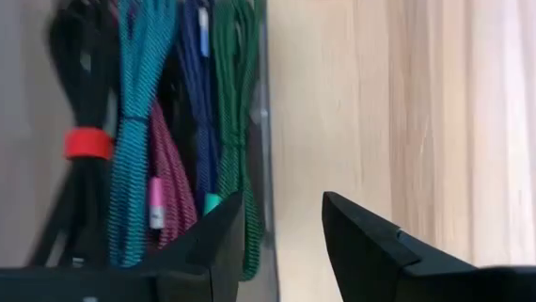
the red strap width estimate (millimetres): 15
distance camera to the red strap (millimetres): 155
